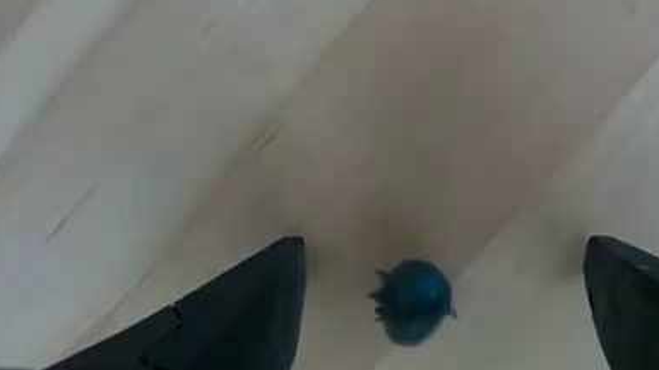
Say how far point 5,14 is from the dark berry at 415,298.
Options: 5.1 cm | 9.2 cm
9.2 cm
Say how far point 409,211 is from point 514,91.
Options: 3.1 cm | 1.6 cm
3.1 cm
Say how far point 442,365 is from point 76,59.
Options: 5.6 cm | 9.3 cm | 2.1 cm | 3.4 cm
9.3 cm
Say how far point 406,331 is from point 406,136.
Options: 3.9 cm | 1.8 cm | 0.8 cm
3.9 cm
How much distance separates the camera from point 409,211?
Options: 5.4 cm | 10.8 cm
10.8 cm
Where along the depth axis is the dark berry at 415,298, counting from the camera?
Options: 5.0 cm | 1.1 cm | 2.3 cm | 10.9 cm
10.9 cm
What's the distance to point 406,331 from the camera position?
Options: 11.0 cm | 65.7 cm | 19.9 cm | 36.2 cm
11.0 cm
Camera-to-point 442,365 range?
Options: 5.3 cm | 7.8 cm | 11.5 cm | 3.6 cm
11.5 cm
